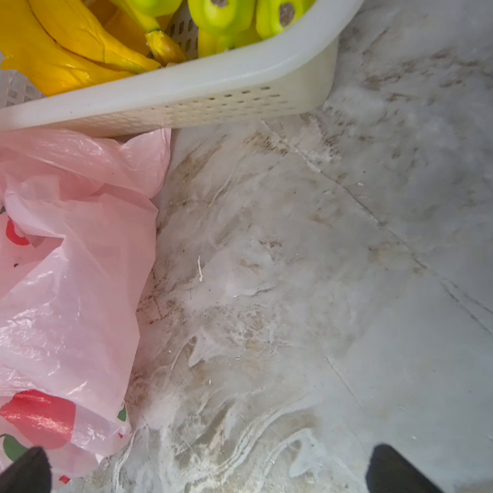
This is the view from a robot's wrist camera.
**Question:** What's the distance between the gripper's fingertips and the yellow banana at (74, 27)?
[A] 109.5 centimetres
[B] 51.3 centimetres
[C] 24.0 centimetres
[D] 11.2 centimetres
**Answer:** C

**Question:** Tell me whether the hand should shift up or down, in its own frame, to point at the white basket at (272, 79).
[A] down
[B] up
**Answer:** B

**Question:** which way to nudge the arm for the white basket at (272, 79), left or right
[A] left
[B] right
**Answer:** B

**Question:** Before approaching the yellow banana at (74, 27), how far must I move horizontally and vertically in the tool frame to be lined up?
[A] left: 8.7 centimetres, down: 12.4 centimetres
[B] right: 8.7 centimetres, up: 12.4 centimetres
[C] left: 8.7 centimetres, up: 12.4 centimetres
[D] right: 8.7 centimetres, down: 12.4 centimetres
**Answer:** C

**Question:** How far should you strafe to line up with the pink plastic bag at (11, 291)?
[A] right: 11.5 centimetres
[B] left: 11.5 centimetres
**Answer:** B

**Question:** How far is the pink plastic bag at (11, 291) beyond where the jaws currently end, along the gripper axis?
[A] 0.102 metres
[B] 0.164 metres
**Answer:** A

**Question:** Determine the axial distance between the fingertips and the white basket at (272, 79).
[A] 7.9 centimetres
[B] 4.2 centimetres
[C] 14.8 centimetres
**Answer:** A

